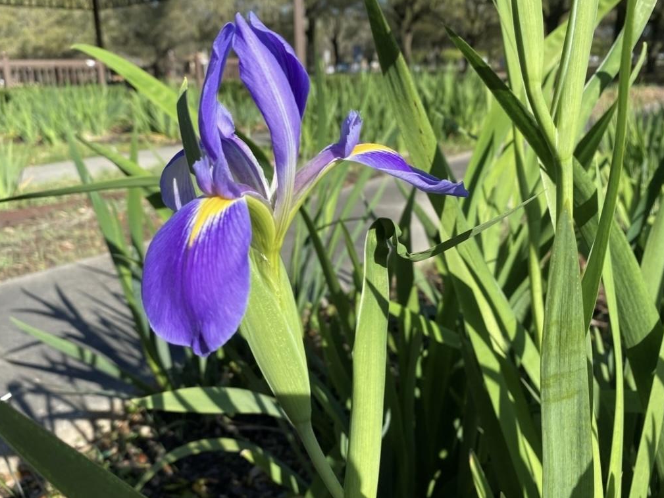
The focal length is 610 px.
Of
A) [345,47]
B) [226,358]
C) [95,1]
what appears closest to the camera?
[226,358]

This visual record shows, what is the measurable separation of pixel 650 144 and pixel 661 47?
31.7 m

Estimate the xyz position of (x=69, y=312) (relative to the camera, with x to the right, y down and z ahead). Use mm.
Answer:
(-865, 208, 2000)

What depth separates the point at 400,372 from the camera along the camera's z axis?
1.07 metres

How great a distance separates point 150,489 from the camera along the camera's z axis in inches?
49.3

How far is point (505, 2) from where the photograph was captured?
670mm

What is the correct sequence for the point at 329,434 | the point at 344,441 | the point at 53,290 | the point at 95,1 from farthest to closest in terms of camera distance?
the point at 95,1 > the point at 53,290 > the point at 329,434 > the point at 344,441

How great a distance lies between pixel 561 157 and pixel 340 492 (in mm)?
380

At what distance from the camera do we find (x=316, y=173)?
599 millimetres

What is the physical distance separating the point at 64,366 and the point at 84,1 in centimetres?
1337

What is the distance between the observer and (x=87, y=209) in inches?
136

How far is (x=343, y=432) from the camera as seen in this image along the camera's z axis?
0.95 meters

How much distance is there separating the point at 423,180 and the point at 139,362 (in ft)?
4.36

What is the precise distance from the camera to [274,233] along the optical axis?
1.84 feet

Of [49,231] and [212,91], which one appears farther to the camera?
[49,231]

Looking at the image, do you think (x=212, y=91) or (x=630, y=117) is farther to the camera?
(x=630, y=117)

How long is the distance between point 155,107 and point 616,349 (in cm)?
534

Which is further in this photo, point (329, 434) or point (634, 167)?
point (634, 167)

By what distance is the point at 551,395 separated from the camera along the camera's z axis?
1.70 ft

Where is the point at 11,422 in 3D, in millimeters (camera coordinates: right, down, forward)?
(-260, 141, 491)

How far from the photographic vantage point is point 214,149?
515 millimetres

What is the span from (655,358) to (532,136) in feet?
0.98

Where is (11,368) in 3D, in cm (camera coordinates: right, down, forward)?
(-86, 32, 162)
